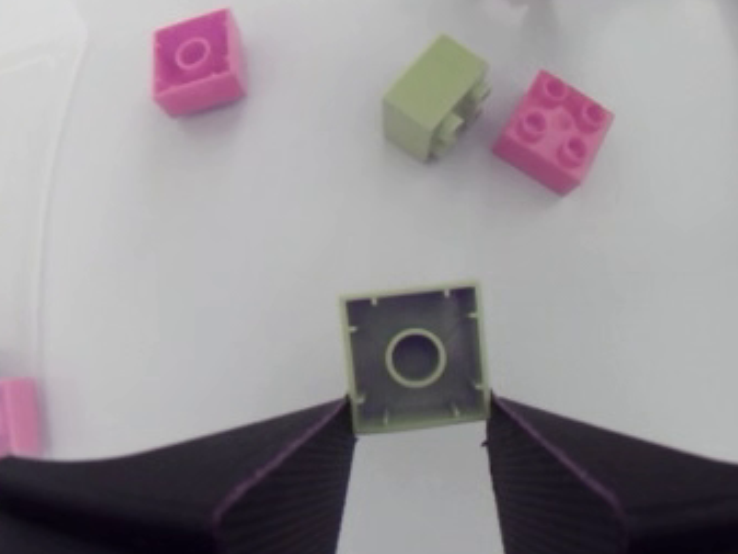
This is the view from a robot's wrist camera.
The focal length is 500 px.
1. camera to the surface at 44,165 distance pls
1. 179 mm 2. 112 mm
1.
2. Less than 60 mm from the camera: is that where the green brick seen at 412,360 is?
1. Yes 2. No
2.
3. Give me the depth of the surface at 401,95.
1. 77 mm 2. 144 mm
2.
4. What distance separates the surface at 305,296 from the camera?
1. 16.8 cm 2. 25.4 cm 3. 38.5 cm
1.
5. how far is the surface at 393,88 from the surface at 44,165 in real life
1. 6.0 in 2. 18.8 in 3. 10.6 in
1.
